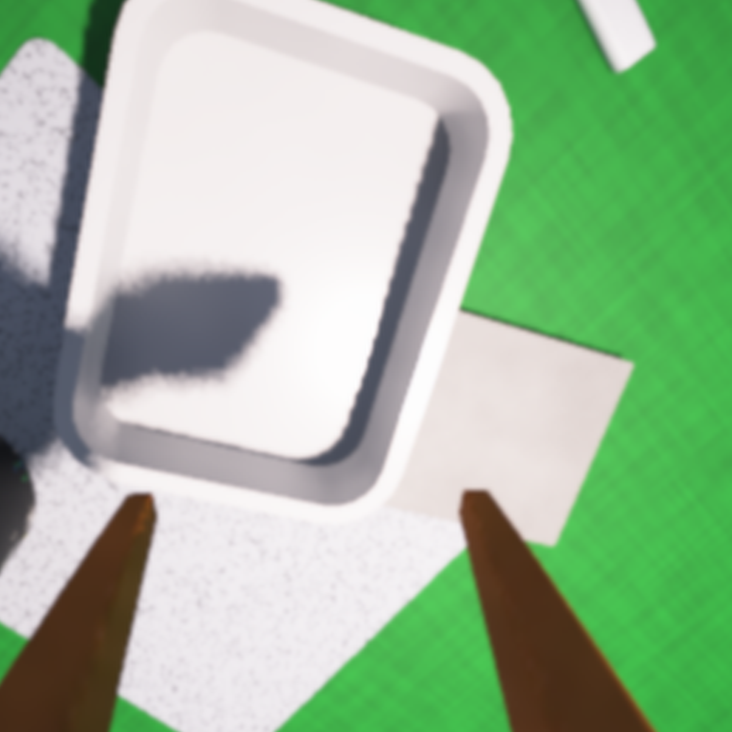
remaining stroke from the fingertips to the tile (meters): 0.12
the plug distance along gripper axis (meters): 0.18
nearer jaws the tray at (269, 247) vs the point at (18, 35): tray
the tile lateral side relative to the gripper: right
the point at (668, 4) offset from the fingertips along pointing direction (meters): 0.19
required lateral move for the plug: right
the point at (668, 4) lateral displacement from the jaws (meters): 0.14 right
